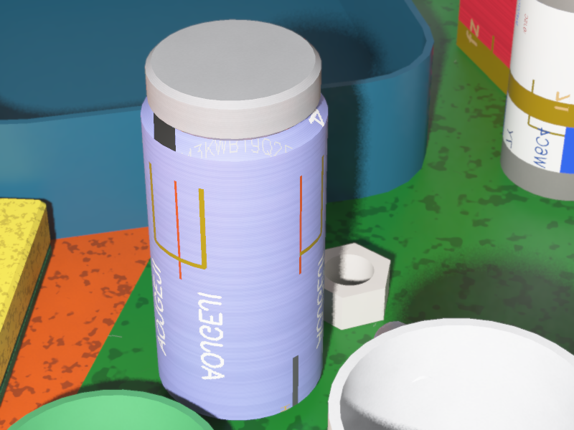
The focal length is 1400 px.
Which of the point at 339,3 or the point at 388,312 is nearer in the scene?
the point at 388,312

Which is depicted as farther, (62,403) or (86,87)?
(86,87)

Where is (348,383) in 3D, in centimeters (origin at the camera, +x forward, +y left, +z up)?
(37.7, -1.7, -4.5)

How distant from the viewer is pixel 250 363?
50.1 cm

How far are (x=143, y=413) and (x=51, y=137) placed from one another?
0.139 meters

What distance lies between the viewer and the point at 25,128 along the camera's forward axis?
1.909ft

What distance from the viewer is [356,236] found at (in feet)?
2.030

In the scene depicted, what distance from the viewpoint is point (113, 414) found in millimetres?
511

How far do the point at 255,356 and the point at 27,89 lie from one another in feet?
0.898

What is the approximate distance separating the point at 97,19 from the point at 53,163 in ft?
0.667

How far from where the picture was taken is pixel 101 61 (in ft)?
2.428

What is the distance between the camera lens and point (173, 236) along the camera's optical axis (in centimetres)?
47.6

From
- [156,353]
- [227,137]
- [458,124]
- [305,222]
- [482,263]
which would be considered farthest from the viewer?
[458,124]

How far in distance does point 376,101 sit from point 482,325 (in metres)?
0.238

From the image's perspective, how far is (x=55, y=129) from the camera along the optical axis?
0.585m

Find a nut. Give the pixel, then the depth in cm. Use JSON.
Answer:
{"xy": [354, 286], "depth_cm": 56.3}

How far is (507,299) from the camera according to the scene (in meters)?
0.583

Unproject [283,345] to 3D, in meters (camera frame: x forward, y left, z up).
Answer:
(0.501, 0.001, -0.047)
